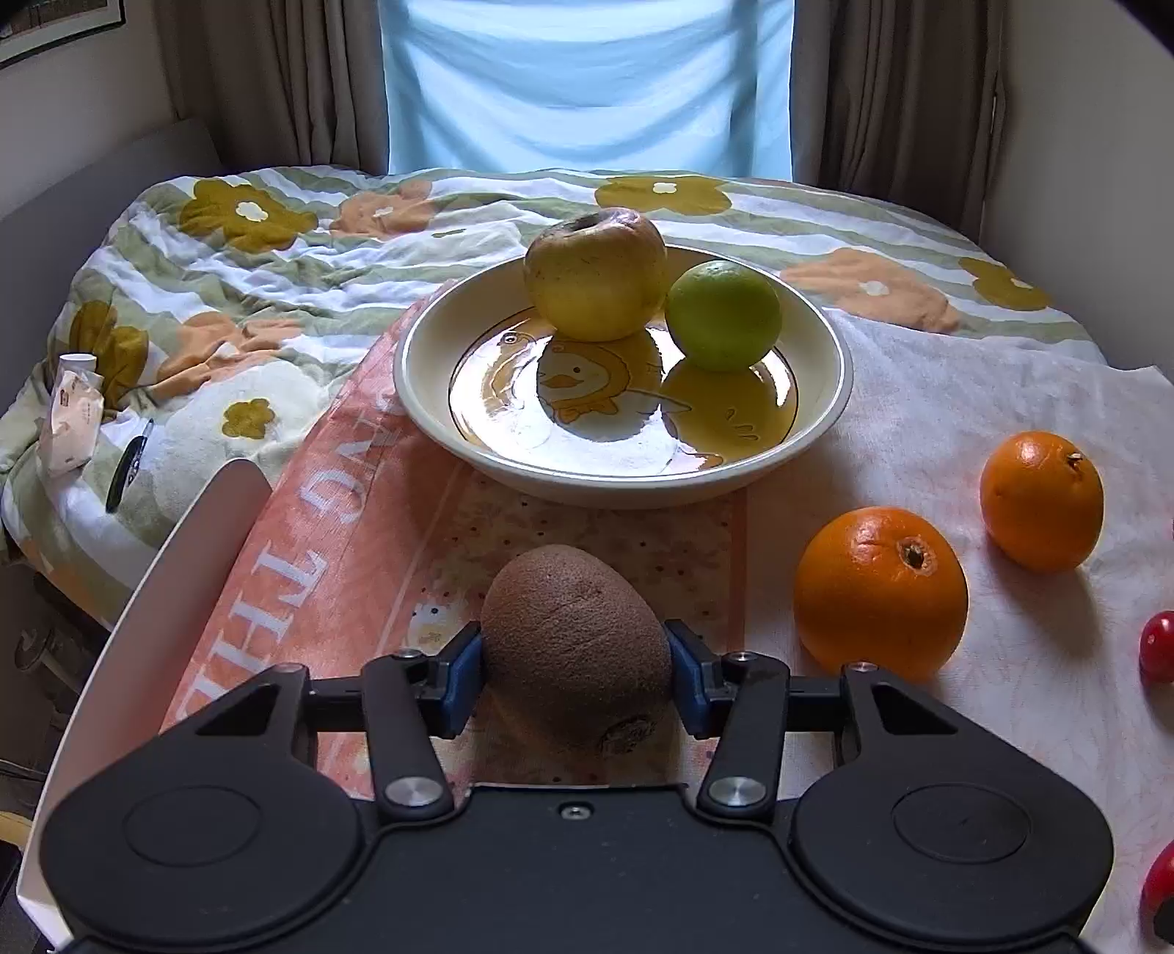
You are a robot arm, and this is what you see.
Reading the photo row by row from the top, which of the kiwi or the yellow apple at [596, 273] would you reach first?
the yellow apple

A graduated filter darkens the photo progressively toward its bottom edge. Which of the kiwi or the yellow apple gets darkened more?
the kiwi

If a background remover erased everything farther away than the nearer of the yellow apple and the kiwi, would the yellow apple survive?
no

